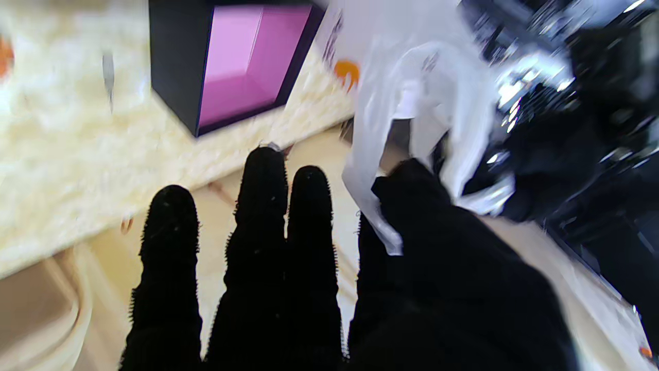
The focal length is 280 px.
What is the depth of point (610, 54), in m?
0.187
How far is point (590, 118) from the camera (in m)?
0.205
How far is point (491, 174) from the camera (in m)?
0.192
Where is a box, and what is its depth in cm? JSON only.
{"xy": [229, 50], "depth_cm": 31.3}
